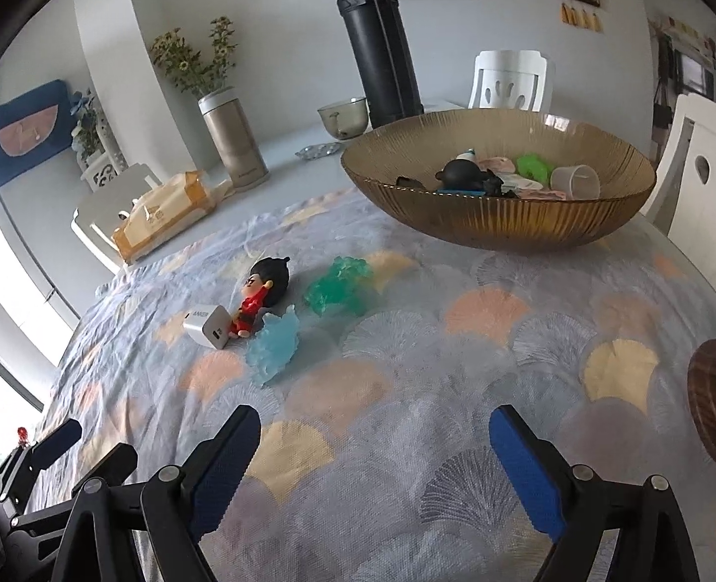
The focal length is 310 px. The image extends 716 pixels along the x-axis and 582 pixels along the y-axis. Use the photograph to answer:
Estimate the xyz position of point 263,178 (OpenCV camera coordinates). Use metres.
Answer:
(-0.170, -0.206, 0.510)

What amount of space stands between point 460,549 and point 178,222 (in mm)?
541

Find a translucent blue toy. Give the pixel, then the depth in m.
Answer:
(273, 345), 0.178 m

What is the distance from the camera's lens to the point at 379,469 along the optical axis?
12.2 centimetres

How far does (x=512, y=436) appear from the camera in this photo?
82mm

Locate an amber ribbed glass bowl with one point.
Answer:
[498,215]

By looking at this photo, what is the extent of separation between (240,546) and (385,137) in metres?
0.350

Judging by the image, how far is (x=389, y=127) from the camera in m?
0.294

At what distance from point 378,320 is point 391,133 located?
21.3 centimetres

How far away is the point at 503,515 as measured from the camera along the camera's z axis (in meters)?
0.089

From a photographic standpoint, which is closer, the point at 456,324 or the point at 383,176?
the point at 456,324

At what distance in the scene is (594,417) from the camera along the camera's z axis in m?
0.105

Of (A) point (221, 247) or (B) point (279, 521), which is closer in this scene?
(B) point (279, 521)

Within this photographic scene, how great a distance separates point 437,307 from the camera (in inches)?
7.31

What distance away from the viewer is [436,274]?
209mm

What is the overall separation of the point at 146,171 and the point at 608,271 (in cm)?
106.3

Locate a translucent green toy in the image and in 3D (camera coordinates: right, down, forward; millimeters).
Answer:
[334,284], at (-16, -4, 206)

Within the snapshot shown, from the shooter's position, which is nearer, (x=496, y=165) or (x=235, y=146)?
(x=496, y=165)

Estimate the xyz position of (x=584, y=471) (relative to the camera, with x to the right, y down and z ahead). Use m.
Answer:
(0.063, 0.049, 0.057)

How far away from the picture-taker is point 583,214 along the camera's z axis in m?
0.121
